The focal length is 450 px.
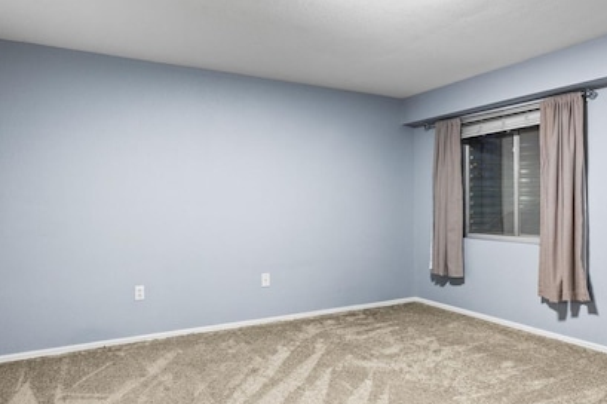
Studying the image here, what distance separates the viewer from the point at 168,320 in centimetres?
391

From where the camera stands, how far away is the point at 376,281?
5.19 metres

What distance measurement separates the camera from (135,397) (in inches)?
105

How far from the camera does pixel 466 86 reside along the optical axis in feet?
15.0

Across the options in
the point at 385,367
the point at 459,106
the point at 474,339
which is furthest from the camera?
the point at 459,106

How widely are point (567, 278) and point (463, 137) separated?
6.08 ft

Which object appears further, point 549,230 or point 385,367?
point 549,230

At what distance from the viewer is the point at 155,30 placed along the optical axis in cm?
320

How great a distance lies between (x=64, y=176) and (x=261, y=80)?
2.04 metres

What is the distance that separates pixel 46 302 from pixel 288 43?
2.77m

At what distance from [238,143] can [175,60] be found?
3.07 feet

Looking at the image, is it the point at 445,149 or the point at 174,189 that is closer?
the point at 174,189

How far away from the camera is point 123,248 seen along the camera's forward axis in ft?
12.3

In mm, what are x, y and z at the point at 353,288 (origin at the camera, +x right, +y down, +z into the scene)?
(555, 970, 5020)

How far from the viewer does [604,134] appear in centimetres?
370

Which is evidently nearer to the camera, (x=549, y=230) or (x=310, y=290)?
(x=549, y=230)

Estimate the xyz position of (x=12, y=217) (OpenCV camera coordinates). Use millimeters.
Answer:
(-2224, 119, 3330)

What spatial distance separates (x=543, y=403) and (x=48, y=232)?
364 cm

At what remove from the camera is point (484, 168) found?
16.2 ft

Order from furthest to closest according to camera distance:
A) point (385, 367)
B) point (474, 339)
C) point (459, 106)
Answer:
point (459, 106)
point (474, 339)
point (385, 367)

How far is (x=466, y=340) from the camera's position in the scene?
390 cm

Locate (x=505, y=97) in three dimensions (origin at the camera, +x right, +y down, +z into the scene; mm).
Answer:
(1828, -950, 4173)

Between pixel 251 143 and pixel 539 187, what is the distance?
9.08ft
